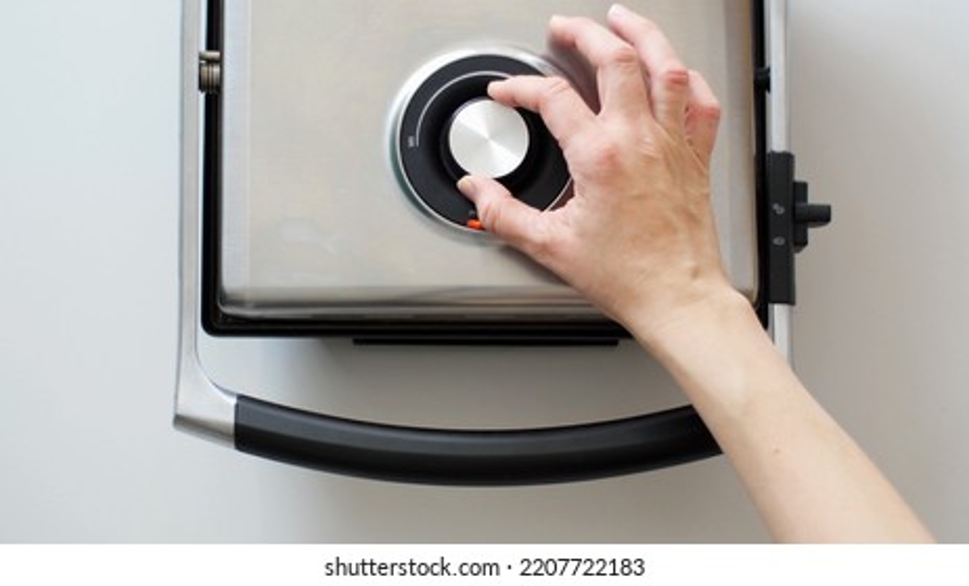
the black latch camera distance (meters) = 0.808
true distance the spot at pixel (x=70, y=277) to the black latch at (x=787, y=224) (meters) = 0.400
range to the black grill handle (meters) = 0.791
greater camera distance (the spot at pixel (x=369, y=99), the spot at pixel (x=74, y=128)) = spot at pixel (x=74, y=128)
closest between the spot at pixel (x=70, y=277) and the spot at pixel (x=356, y=224) = spot at pixel (x=356, y=224)
depth at the round metal dial surround (meters) = 0.790
